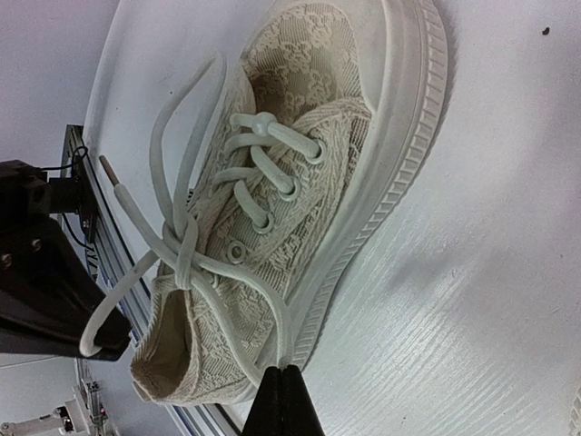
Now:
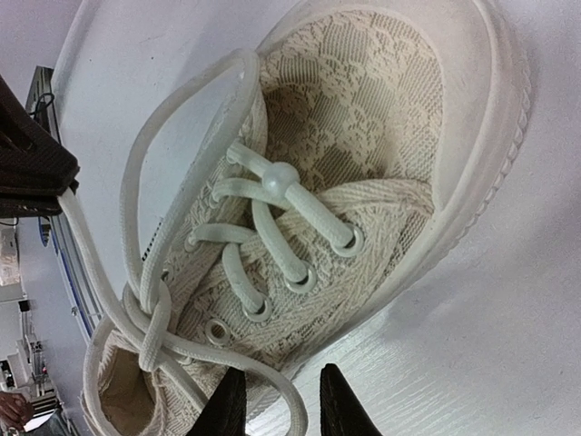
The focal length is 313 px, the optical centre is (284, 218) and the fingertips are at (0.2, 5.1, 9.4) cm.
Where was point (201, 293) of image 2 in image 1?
[221, 223]
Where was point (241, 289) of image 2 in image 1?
[249, 208]
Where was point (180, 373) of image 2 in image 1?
[209, 291]
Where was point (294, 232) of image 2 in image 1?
[279, 155]
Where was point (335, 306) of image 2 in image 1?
[318, 203]
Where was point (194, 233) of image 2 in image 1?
[214, 182]
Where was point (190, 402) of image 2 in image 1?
[219, 330]
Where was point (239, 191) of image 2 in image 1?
[240, 142]
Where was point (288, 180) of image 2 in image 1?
[267, 120]
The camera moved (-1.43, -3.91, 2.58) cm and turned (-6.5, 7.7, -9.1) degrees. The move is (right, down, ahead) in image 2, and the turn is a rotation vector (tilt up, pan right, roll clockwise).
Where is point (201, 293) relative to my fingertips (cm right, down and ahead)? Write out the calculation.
Same point in image 1: (221, 223)
Lens distortion: small
With the camera's turn undone = (221, 223) rotated by (6.5, -7.7, 9.1) degrees = (178, 173)
Disparity in y = 173 - 293 = -120 px
Pixels from centre = 173 - 218 = -45 px
Depth = (focal length * move down - pixels from centre * move ahead) / disparity = (313 * (-3.91) - (-45) * 2.58) / (-120) = (-1223.83 - (-116.1)) / (-120) = -1107.73 / (-120) = 9.2 cm
Right of the camera = (x - centre x) * depth / focal length = (201 - 284) * 9.2 / 313 = -2.4 cm
Down from the camera = (y - centre y) * depth / focal length = (293 - 218) * 9.2 / 313 = 2.2 cm
Offset = (right, down, depth) - fingertips = (-2.4, 2.2, 9.2) - (0.2, 5.1, 9.4) = (-2.6, -2.9, -0.2) cm
Would closing now pinch that exact spot? no
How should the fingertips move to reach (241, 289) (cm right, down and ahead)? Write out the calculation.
Same point in image 1: (249, 208)
Lens distortion: small
With the camera's turn undone = (249, 208) rotated by (6.5, -7.7, 9.1) degrees = (210, 163)
Disparity in y = 163 - 289 = -126 px
Pixels from centre = 163 - 218 = -55 px
Depth = (focal length * move down - pixels from centre * move ahead) / disparity = (313 * (-3.91) - (-55) * 2.58) / (-126) = (-1223.83 - (-141.9)) / (-126) = -1081.93 / (-126) = 8.6 cm
Right of the camera = (x - centre x) * depth / focal length = (241 - 284) * 8.6 / 313 = -1.2 cm
Down from the camera = (y - centre y) * depth / focal length = (289 - 218) * 8.6 / 313 = 2.0 cm
Offset = (right, down, depth) - fingertips = (-1.2, 2.0, 8.6) - (0.2, 5.1, 9.4) = (-1.4, -3.1, -0.8) cm
Would closing now pinch that exact spot? no
